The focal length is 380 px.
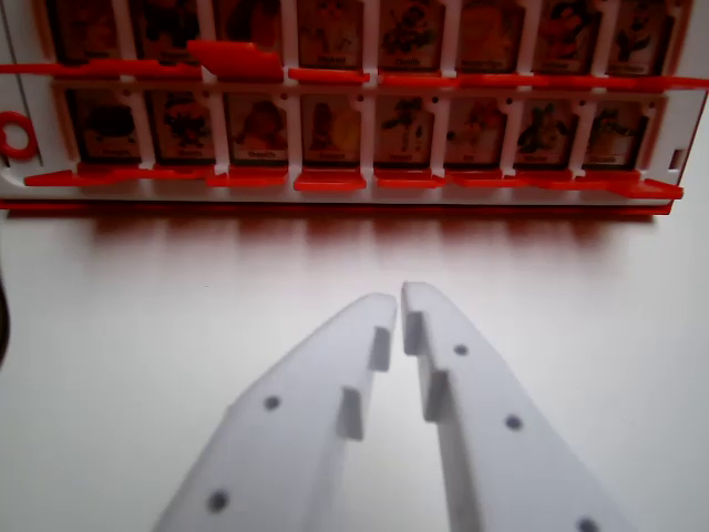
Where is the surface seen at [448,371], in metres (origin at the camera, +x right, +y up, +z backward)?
(0.016, -0.021, -0.068)

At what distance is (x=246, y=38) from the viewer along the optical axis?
0.504 feet

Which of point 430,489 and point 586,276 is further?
point 586,276

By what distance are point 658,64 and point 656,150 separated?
0.036 metres

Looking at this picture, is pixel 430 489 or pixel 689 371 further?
pixel 689 371

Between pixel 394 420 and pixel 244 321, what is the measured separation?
0.074m

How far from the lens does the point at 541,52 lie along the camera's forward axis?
0.161 meters

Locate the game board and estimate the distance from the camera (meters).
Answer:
[355, 112], 0.164 meters

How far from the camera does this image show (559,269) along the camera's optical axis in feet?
0.587

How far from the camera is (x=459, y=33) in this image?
155mm

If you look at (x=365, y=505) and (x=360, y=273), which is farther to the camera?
(x=360, y=273)

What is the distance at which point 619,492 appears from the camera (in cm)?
14.3

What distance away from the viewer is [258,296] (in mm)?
167

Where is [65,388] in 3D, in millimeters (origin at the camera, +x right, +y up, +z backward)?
(-114, -52, -149)

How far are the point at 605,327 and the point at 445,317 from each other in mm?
124

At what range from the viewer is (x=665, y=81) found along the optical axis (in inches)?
5.92

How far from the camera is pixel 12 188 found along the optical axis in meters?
0.167

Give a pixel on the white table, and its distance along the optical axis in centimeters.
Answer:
(133, 331), 15.9 centimeters
